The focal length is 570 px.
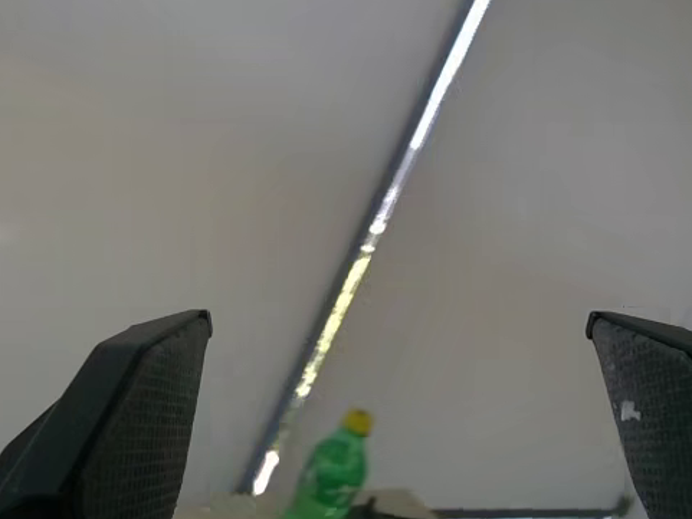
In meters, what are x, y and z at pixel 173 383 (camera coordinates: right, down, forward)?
(-0.026, 0.018, 0.084)

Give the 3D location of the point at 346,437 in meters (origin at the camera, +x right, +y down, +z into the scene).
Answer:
(0.000, 0.198, 0.625)

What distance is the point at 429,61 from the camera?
758 mm

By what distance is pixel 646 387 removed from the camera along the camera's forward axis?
0.279ft

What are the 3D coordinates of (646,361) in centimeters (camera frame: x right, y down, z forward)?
(4.6, 1.6, 8.5)

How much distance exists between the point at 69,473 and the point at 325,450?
59.5 cm

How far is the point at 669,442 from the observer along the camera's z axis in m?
0.08

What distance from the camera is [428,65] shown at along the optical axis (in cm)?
75.8

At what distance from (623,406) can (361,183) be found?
26.49 inches

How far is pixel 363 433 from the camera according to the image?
61.7cm

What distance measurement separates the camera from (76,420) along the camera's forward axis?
0.211ft

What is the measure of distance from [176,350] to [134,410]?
1.7 centimetres

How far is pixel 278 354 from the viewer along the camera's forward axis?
764mm

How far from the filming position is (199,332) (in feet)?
0.32

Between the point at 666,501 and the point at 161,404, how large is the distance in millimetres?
73

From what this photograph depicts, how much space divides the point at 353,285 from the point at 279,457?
0.26 meters

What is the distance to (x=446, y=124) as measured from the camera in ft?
2.61

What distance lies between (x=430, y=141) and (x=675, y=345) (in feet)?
2.41
